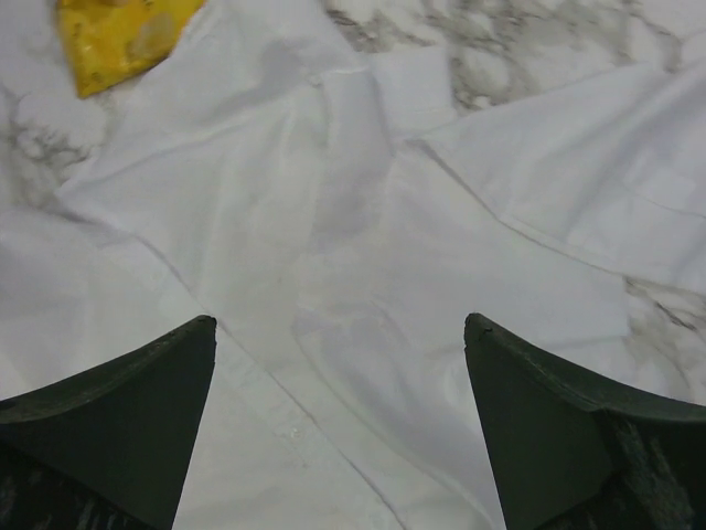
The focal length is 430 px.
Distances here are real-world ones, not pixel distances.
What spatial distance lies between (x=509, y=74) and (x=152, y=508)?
1.140 feet

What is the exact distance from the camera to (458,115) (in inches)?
13.03

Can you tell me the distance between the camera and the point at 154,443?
0.341 feet

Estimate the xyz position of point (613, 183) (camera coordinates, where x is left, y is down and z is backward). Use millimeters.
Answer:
(-187, -61, -312)

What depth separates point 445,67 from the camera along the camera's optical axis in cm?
33.5

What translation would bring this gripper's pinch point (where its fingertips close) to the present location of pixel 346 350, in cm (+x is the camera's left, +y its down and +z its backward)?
(0.0, 3.7, -14.8)

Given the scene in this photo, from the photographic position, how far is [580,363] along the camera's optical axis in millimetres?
307

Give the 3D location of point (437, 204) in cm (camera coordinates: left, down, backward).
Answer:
(-6.1, -4.6, -32.3)

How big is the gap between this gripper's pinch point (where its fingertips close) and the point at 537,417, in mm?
76

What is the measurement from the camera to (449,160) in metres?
0.311

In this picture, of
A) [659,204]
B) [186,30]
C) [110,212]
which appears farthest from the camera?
[110,212]

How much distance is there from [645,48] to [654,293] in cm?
17.8

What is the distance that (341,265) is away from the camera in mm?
324

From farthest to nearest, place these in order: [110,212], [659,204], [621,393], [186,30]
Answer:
[110,212] > [186,30] > [659,204] > [621,393]

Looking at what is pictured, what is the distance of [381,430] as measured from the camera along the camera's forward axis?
0.926ft

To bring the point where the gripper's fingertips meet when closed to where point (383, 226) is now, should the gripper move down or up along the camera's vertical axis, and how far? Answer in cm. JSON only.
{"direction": "up", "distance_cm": 4.9}

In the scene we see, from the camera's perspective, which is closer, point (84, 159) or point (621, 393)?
point (621, 393)

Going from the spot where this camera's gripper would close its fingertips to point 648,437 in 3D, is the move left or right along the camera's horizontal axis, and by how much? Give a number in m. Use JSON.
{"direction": "right", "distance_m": 0.043}

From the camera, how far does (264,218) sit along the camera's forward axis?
0.353 metres

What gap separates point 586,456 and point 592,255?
0.276m

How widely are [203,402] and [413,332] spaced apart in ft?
0.630

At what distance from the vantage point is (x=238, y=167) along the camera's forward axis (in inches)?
14.06

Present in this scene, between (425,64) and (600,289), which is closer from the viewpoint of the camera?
(600,289)

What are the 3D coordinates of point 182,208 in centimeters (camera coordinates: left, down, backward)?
(14.7, -5.0, -36.5)

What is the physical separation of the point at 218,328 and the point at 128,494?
10.52 inches

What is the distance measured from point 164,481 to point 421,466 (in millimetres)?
197

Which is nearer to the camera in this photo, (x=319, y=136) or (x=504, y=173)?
(x=504, y=173)
